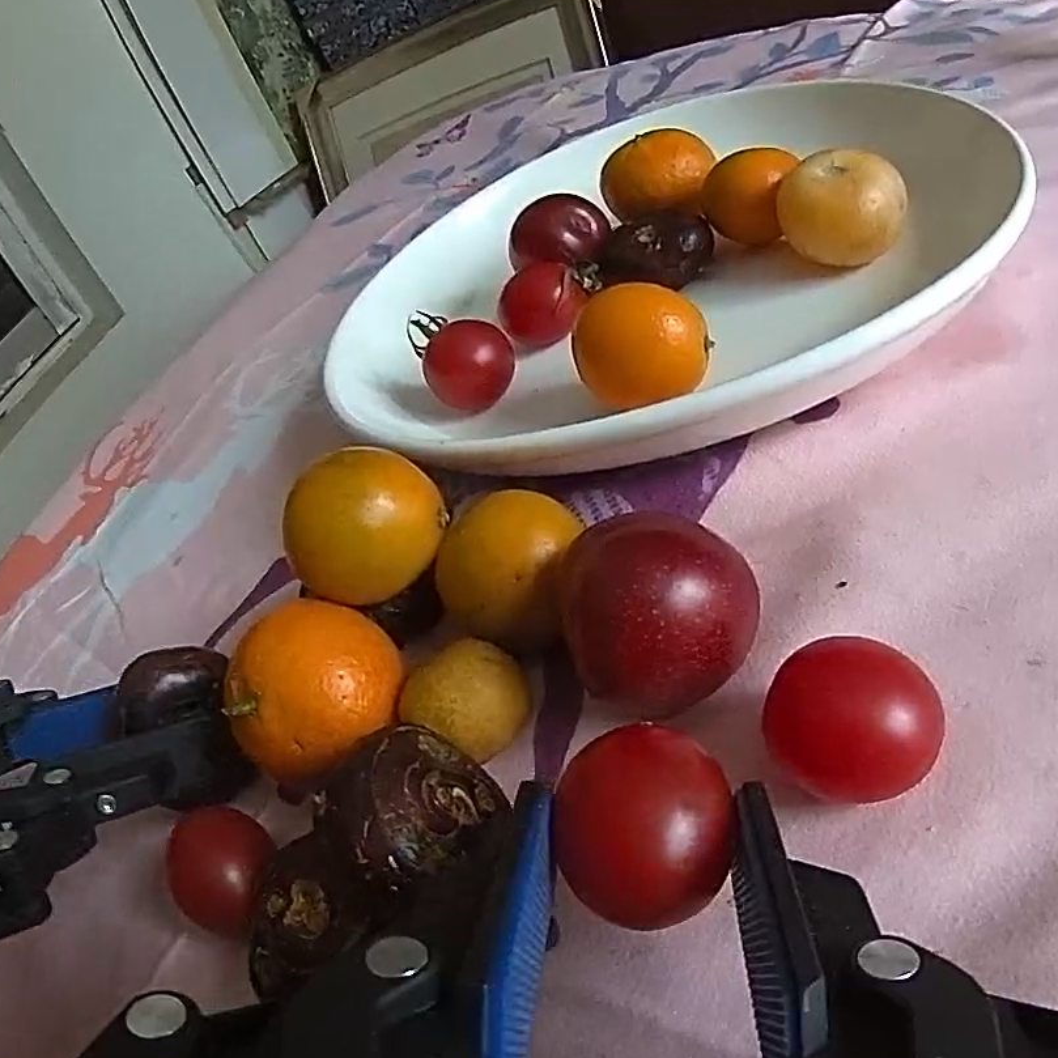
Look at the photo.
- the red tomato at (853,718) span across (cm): 3.1
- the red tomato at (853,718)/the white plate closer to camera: red tomato
